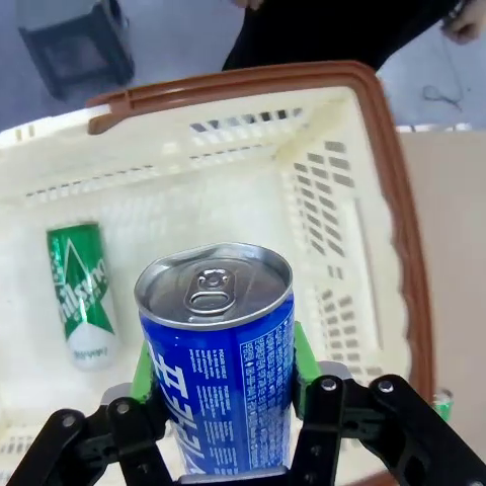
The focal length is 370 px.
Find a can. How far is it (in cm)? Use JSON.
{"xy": [216, 304], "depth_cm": 11.0}
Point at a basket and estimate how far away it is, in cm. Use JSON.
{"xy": [278, 157], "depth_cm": 35.4}
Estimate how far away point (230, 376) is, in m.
0.104
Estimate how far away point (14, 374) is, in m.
0.355
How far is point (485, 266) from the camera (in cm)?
39.4
